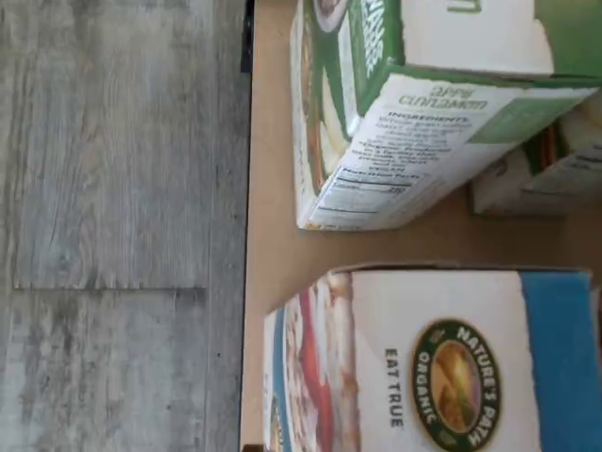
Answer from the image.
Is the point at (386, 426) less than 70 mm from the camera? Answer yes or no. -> No
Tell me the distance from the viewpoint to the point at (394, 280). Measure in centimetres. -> About 13 cm
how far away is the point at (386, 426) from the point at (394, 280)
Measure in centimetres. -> About 3 cm
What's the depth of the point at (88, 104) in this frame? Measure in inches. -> About 17 in
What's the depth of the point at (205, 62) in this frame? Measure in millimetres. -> About 444 mm
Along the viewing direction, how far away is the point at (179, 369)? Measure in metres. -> About 0.39 m
